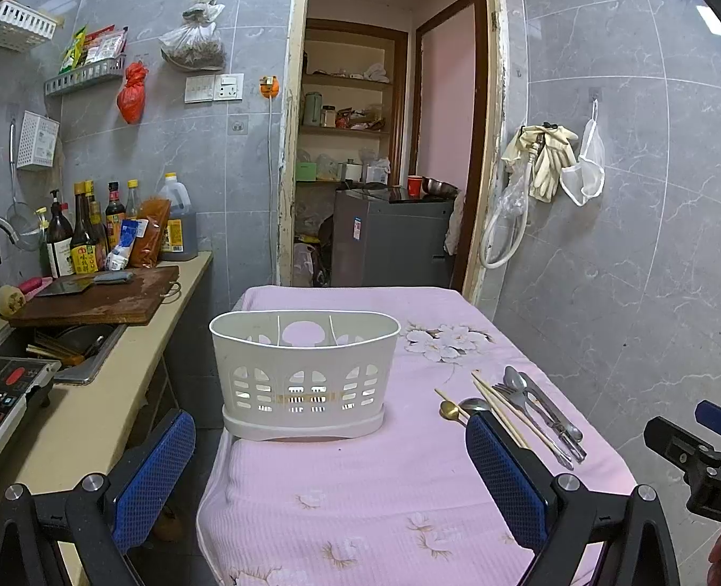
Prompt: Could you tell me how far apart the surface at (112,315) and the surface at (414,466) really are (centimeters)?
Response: 53.6 centimeters.

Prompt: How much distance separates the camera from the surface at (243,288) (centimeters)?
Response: 99.7 centimeters.

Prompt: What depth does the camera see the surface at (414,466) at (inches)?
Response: 12.1 inches.

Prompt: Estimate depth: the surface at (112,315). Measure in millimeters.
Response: 456 millimeters.

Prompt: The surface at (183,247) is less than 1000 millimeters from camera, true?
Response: Yes.

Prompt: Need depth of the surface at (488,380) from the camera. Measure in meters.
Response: 0.464 meters.

